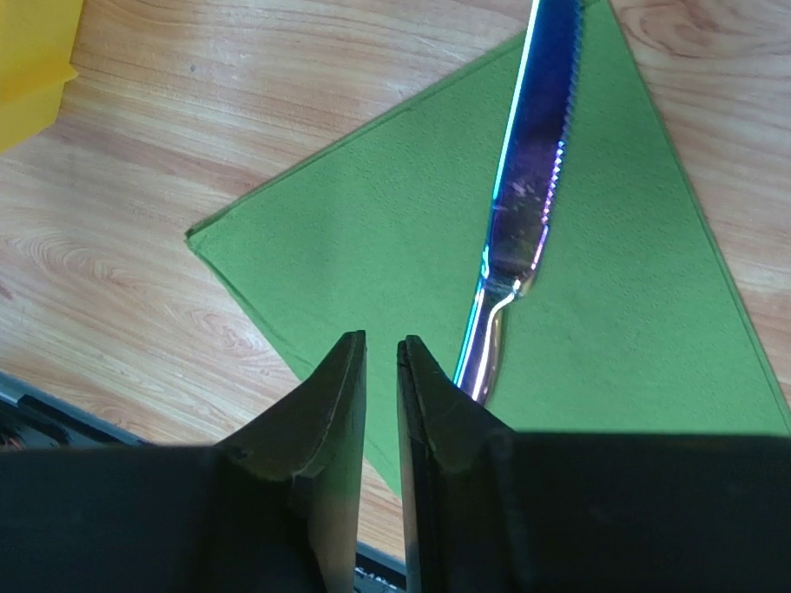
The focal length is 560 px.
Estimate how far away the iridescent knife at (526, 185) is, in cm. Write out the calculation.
True span: about 1.9 cm
Endpoints: (496, 179), (554, 191)
Span in pixels = sqrt((554 - 496)^2 + (191 - 179)^2) = 59 px
Distance = focal length * true span / span in pixels = 560 * 1.9 / 59 = 18.0 cm
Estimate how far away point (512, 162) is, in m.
0.182
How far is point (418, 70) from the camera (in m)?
0.179
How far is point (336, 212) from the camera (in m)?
0.225
